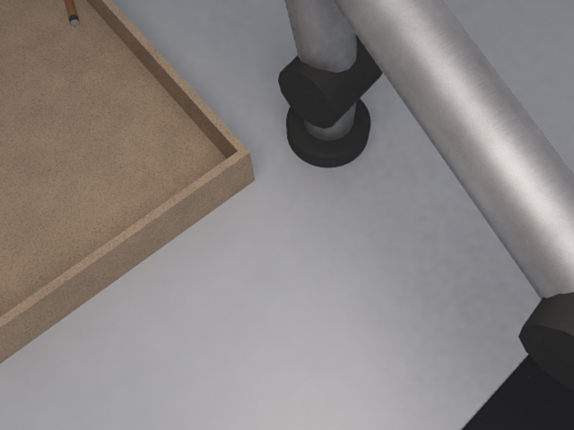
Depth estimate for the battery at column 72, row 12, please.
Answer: 33.4 inches
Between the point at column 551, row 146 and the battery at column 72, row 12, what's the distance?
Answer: 29.3 inches
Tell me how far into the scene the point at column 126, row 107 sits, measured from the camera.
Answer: 31.2 inches
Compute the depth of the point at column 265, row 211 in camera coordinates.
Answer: 28.4 inches
